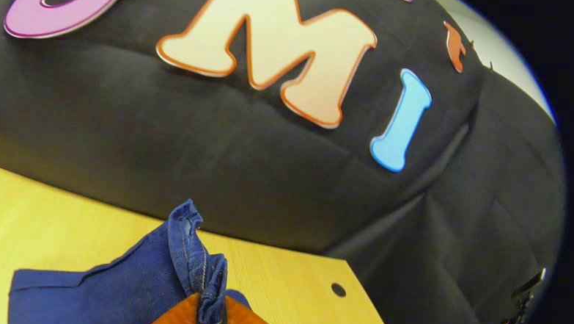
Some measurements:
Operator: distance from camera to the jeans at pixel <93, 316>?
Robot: Close to 0.127m.
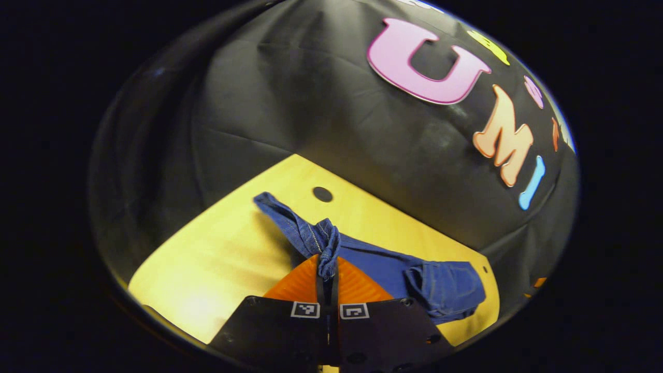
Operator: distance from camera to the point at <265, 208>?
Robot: Close to 0.176m.
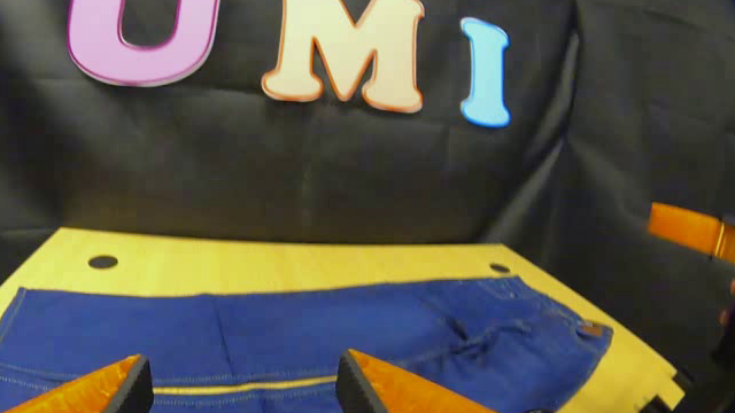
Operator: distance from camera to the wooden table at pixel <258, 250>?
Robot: Close to 0.581m.
